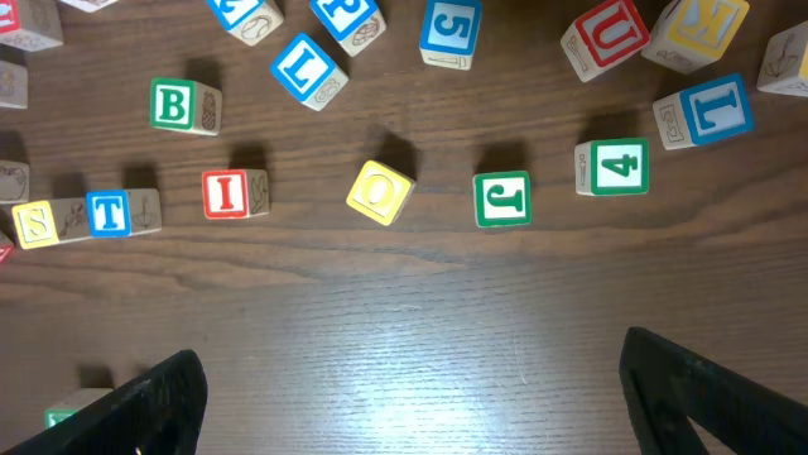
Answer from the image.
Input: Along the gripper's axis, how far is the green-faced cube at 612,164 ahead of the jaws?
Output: About 14.1 cm along the axis.
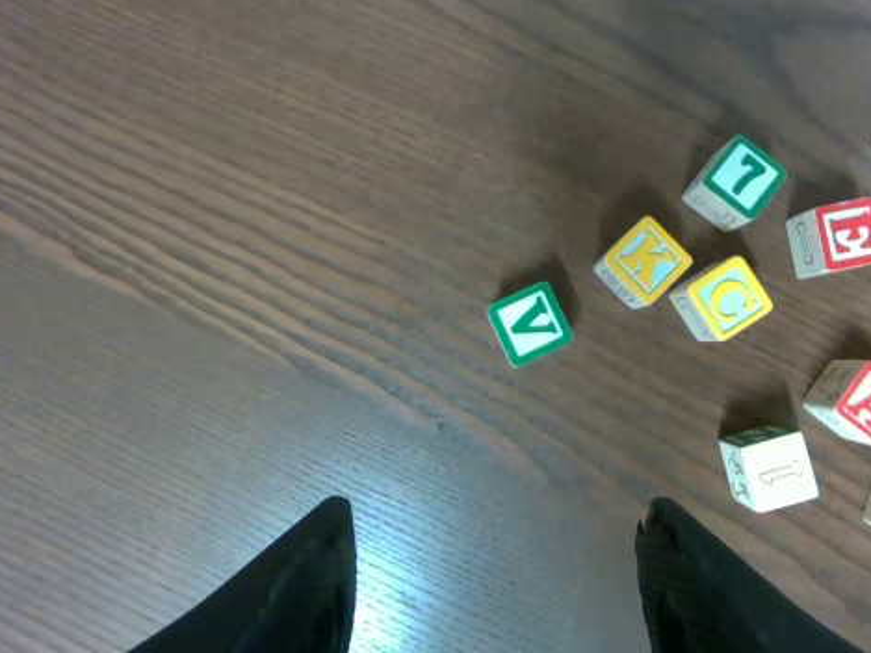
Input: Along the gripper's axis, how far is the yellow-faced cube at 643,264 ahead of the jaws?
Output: About 18.4 cm along the axis.
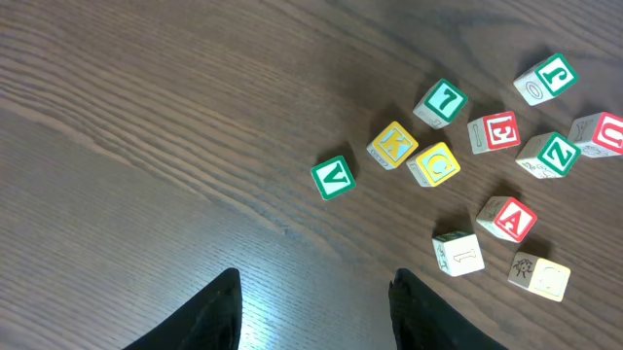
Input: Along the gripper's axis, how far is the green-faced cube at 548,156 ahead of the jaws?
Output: About 18.1 cm along the axis.
